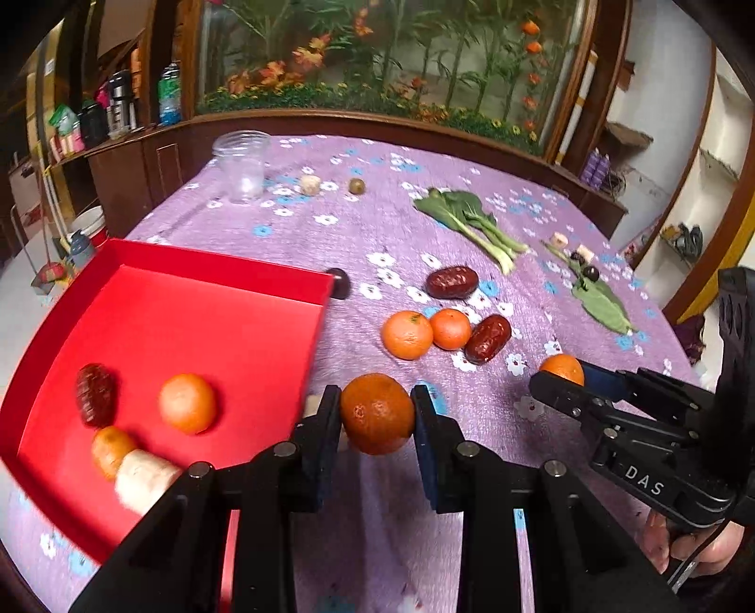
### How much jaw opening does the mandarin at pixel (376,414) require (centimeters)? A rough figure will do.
Close to 3 centimeters.

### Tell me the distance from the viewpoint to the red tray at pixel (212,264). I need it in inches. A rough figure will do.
8 inches from the camera.

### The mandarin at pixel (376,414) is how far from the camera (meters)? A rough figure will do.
Its depth is about 0.10 meters.

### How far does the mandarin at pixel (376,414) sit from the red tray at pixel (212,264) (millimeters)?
~187 millimeters

